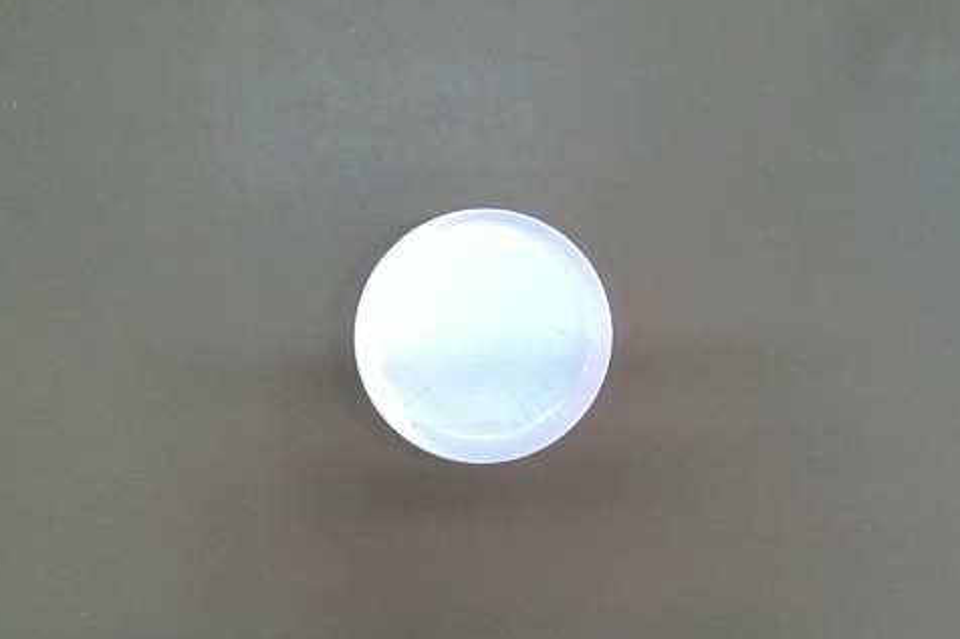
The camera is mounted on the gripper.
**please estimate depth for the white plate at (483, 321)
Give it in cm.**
56.9

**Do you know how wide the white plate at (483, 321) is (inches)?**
7.2

